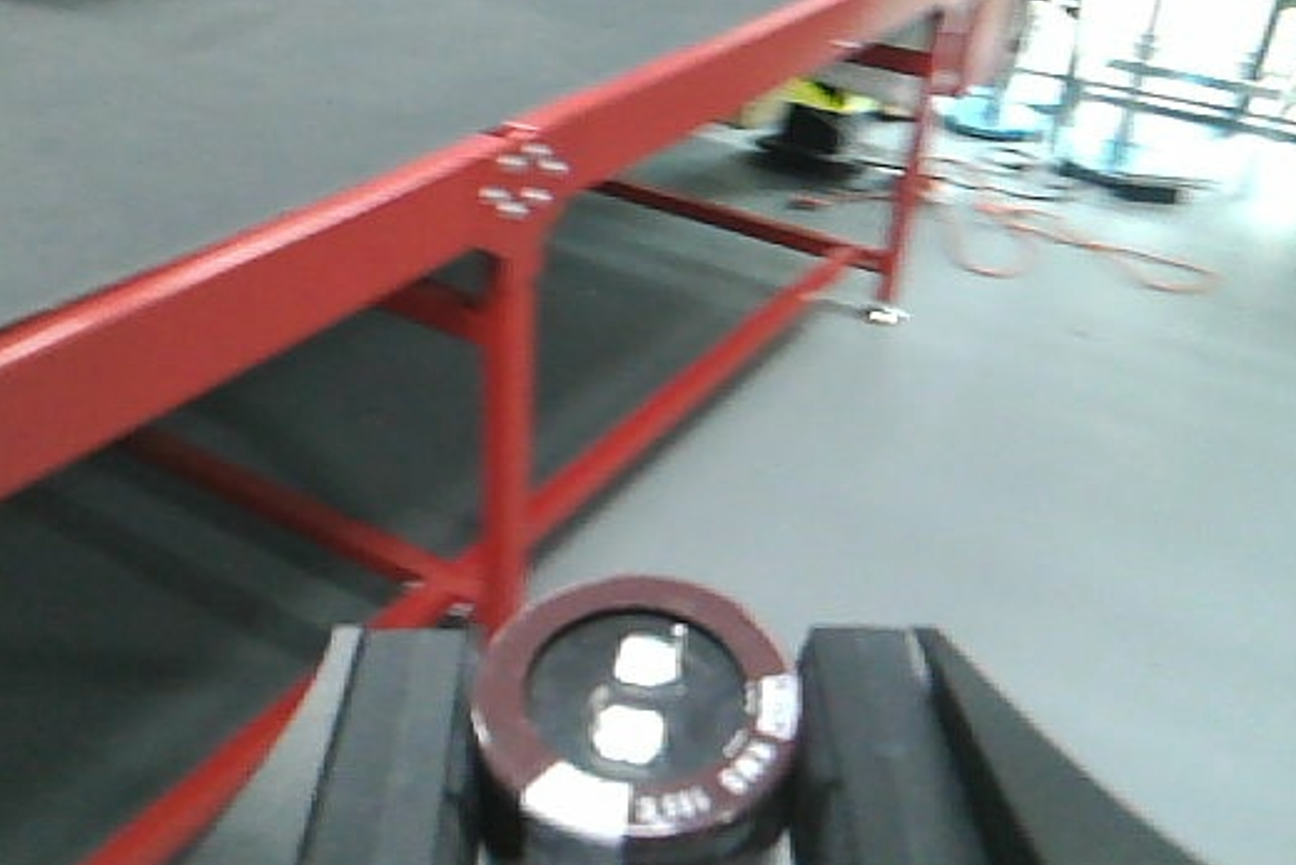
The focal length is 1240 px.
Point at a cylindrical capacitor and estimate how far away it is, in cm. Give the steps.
Position in the image: (639, 709)
Edges: (489, 800), (783, 800)
Apparent size = 783 - 489 = 294 px
True size ≈ 2.4 cm
Distance from the camera = focal length · true size / apparent size = 1240 · 2.4 / 294 = 10.1 cm
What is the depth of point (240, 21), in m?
1.166
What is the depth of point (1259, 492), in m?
2.305
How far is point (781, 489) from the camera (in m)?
2.155
